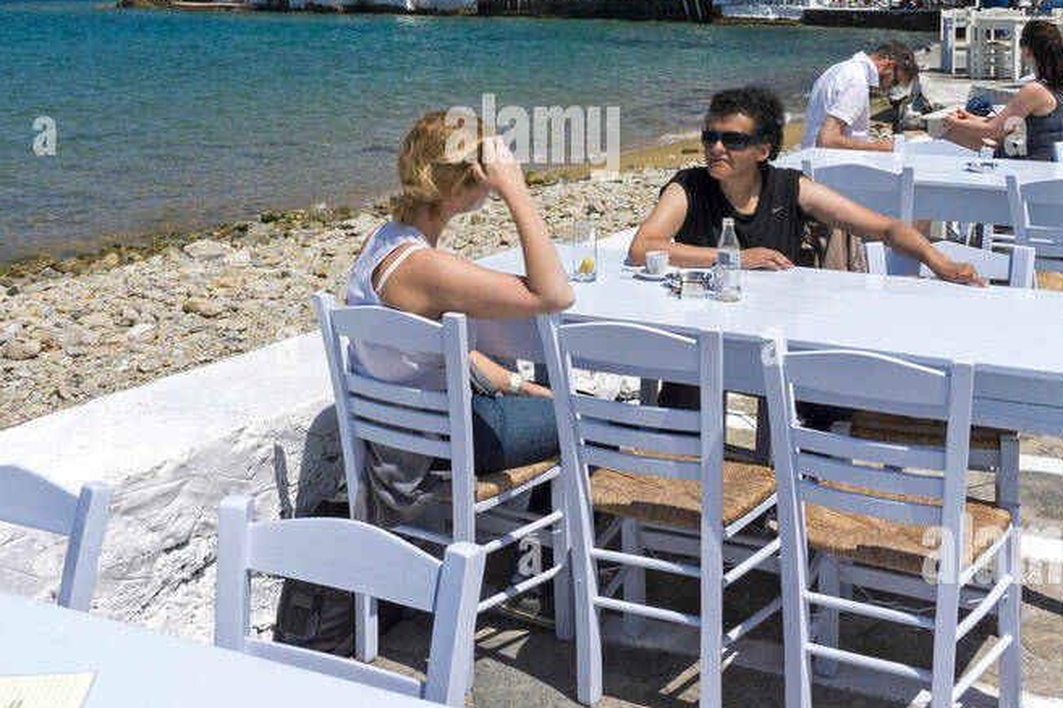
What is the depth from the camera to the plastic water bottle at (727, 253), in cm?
415.6
